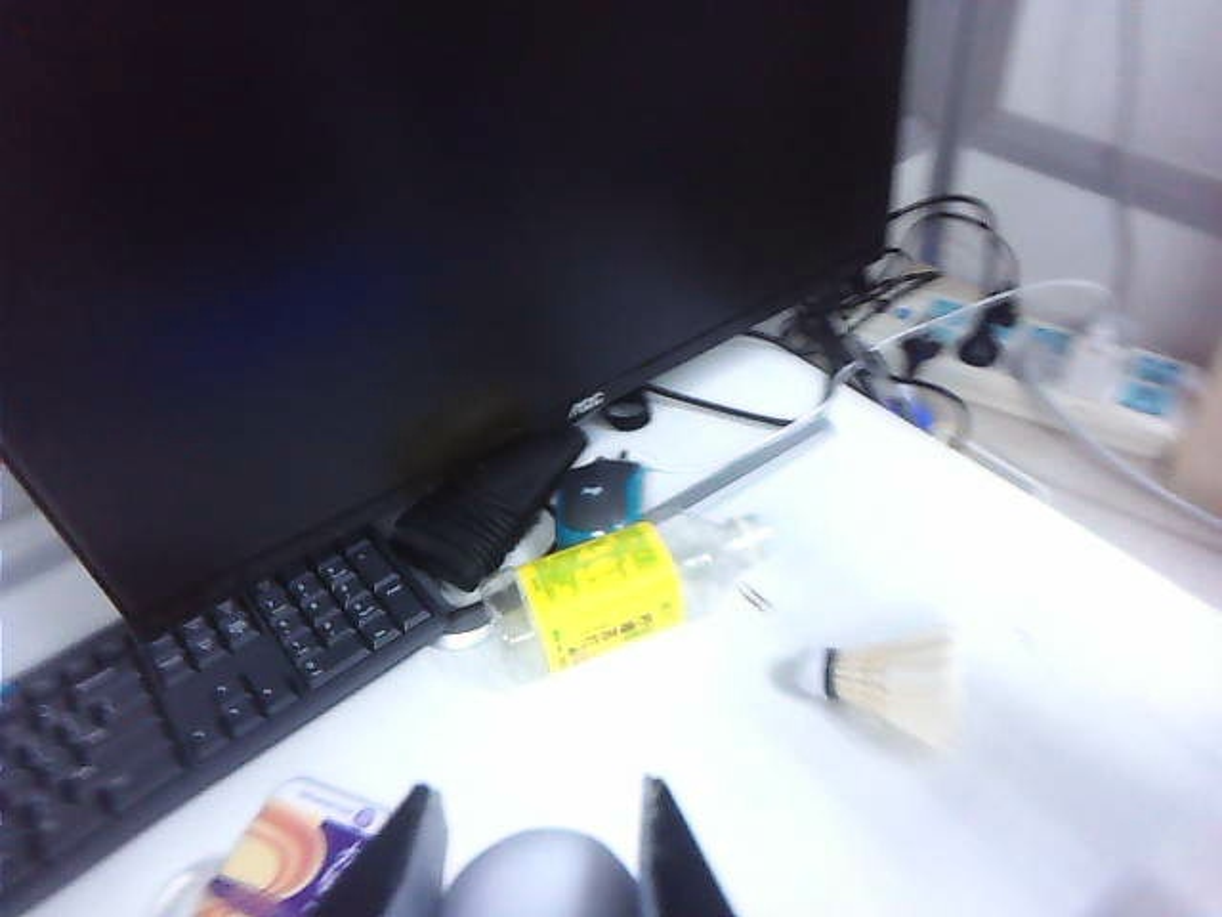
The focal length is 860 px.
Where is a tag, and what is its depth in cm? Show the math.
Location: (604, 593)
Endpoints: (533, 620), (676, 567)
Size in pixels = √((676 - 533)² + (620 - 567)²) = 153 px
Physical size ≈ 8.4 cm
Distance from the camera = focal length · physical size / size in pixels = 860 · 8.4 / 153 = 47.2 cm
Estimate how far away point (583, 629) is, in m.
0.473
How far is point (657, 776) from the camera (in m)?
0.453
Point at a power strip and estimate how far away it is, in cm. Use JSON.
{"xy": [1135, 405], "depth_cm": 66.4}
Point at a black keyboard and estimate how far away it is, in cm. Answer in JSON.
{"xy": [121, 726], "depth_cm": 46.9}
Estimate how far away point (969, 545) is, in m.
0.549
